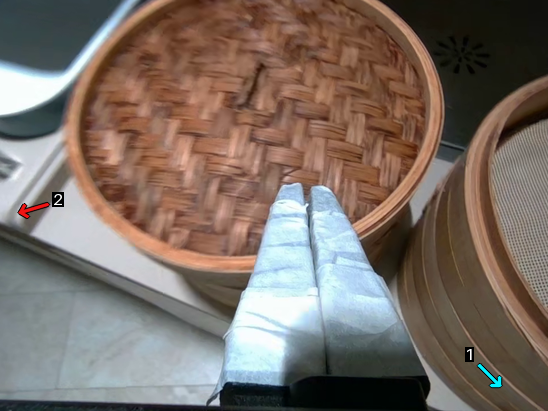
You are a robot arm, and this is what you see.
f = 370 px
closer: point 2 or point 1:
point 1
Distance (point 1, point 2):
19.9 in
